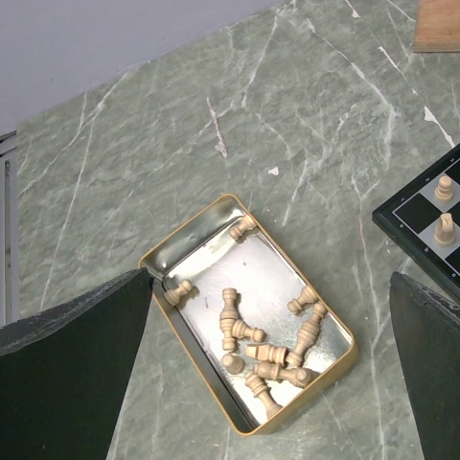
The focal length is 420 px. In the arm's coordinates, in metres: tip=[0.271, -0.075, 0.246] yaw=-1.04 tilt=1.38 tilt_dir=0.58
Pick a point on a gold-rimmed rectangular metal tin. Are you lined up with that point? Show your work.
Gold-rimmed rectangular metal tin: at (200, 256)
Going straight down, the gripper lands at: (334, 373)
Error right in the picture ≈ -0.137 m
Error up in the picture ≈ 0.124 m
Picture right, in the arm's axes = (cos(yaw), sin(yaw)) = (cos(-1.04), sin(-1.04)) = (0.506, -0.862)
Picture up, in the arm's axes = (-sin(yaw), cos(yaw)) = (0.862, 0.506)
Move = error right × picture right + error up × picture up = -0.137 × (0.506, -0.862) + 0.124 × (0.862, 0.506) = (0.038, 0.181) m
Target = tip + move = (0.271, -0.075) + (0.038, 0.181) = (0.309, 0.106) m
Distance to move = √(0.038² + 0.181²) = 0.185 m
Lined up (within 0.02 m)? 0.185 ≥ 0.02, so no
